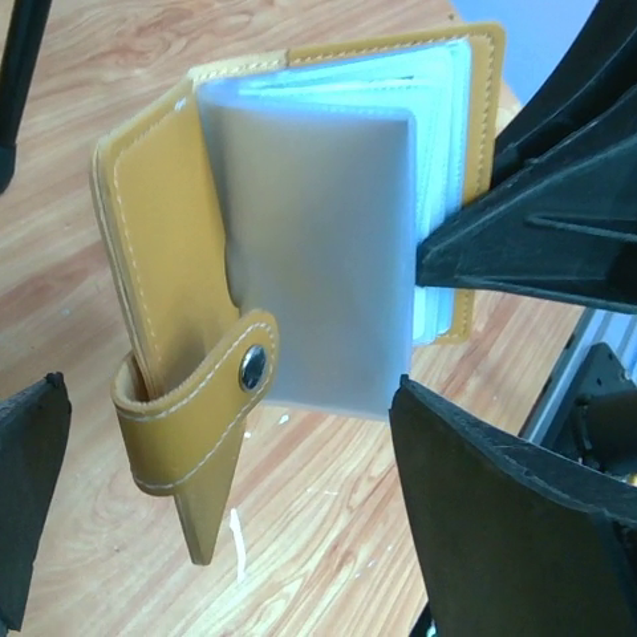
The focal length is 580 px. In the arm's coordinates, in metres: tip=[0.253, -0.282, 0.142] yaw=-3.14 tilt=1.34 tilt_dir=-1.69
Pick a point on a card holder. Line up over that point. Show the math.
Card holder: at (161, 252)
Spot straight below the gripper: (230, 390)
Offset right in the picture ≈ -0.034 m
Offset up in the picture ≈ 0.014 m
Picture right, in the arm's axes = (cos(yaw), sin(yaw)) = (cos(-3.14), sin(-3.14)) = (-1.000, -0.002)
Picture up, in the arm's axes = (-sin(yaw), cos(yaw)) = (0.002, -1.000)
Move = offset right × picture right + offset up × picture up = -0.034 × (-1.000, -0.002) + 0.014 × (0.002, -1.000) = (0.034, -0.014) m
New position = tip + move = (0.253, -0.282) + (0.034, -0.014) = (0.287, -0.296) m
Length of the move = √(0.034² + (-0.014)²) = 0.037 m
Lined up before the move (within 0.02 m)? 0.037 ≥ 0.02, so no
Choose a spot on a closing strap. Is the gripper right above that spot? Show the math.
Closing strap: at (254, 369)
Spot straight below the gripper: (230, 390)
Offset right in the picture ≈ -0.007 m (as if seen from straight overhead; perspective puts the point's pixel right of the landing spot)
Offset up in the picture ≈ -0.003 m
Picture right, in the arm's axes = (cos(yaw), sin(yaw)) = (cos(-3.14), sin(-3.14)) = (-1.000, -0.002)
Picture up, in the arm's axes = (-sin(yaw), cos(yaw)) = (0.002, -1.000)
Move = offset right × picture right + offset up × picture up = -0.007 × (-1.000, -0.002) + (-0.003) × (0.002, -1.000) = (0.007, 0.003) m
New position = tip + move = (0.253, -0.282) + (0.007, 0.003) = (0.260, -0.279) m
Length of the move = √(0.007² + 0.003²) = 0.008 m
Lined up (within 0.02 m)? 0.008 < 0.02, so yes
